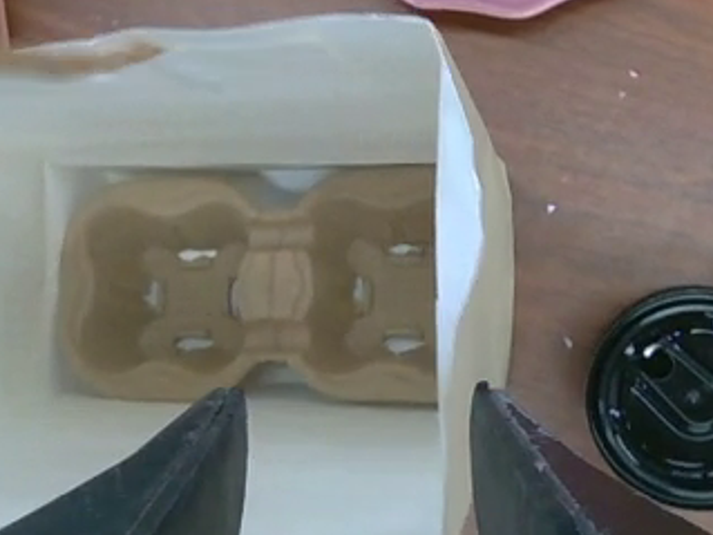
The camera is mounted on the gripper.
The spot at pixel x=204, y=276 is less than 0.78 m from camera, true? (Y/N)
Y
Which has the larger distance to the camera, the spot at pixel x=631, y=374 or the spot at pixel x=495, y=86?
It would be the spot at pixel x=495, y=86.
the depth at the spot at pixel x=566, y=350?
About 0.424 m.
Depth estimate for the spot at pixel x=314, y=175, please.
About 0.403 m from the camera.
